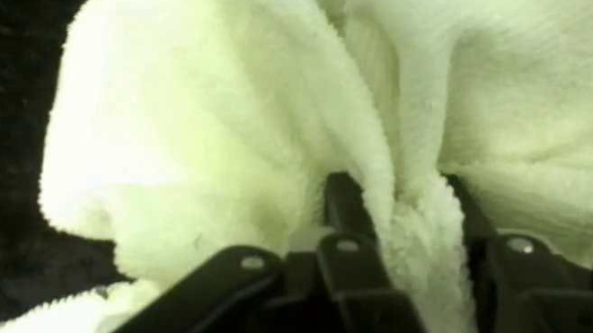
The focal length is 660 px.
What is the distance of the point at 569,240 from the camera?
0.490 ft

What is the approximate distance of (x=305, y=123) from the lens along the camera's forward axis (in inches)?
5.72

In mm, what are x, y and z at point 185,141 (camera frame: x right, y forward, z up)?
(-25, 148, 6)

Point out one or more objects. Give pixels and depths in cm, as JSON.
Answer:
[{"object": "pale green towel", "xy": [552, 61], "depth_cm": 13.7}]

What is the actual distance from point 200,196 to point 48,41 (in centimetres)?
7.5

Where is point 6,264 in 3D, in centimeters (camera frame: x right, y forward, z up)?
(-8.3, 18.8, -2.8)

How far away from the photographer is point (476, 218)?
145 millimetres

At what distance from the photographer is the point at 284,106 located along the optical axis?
0.145 meters

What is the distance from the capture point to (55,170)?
0.503 feet

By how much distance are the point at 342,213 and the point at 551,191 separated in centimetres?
4.6

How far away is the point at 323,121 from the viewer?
0.470 ft

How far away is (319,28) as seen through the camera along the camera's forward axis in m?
0.138

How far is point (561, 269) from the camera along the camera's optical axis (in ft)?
0.405

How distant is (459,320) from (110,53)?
0.305ft
